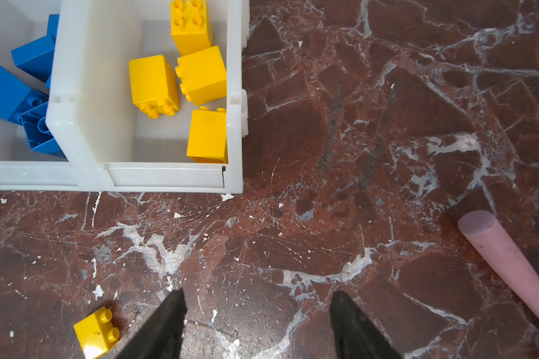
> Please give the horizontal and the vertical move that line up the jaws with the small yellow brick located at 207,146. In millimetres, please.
37 mm left, 9 mm up
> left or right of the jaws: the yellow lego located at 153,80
left
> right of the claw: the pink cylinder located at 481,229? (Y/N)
Y
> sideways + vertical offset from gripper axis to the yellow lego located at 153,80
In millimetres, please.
86 mm left, 55 mm up
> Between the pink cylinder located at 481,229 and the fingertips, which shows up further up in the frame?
the pink cylinder located at 481,229
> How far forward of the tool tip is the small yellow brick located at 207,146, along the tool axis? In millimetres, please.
126 mm
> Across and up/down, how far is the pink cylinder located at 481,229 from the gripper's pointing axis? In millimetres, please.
182 mm right, 41 mm down
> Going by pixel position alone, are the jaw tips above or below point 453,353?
above
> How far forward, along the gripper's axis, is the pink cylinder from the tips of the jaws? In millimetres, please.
85 mm
